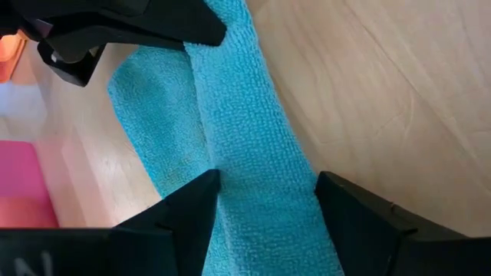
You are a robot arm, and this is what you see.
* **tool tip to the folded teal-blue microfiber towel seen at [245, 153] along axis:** 6mm
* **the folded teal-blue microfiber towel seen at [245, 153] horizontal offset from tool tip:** left: 11mm
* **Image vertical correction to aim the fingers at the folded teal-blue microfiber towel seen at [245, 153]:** up
